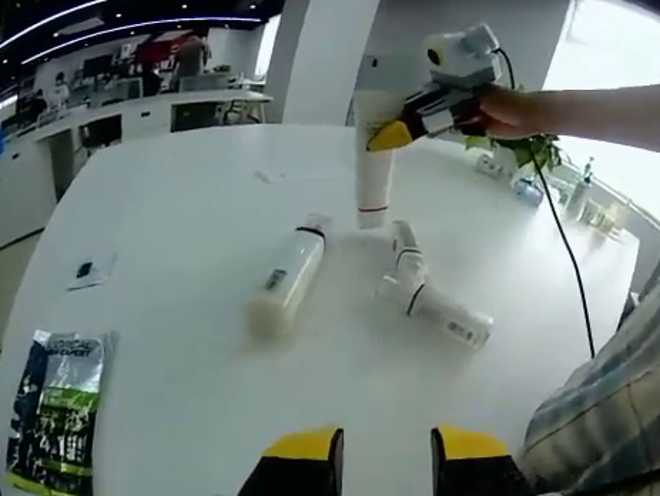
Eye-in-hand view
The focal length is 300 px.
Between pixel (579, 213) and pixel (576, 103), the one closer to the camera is pixel (576, 103).
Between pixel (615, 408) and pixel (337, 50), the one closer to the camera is pixel (615, 408).
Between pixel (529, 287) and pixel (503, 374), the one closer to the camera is pixel (503, 374).
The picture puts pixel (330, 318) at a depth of 27 cm.
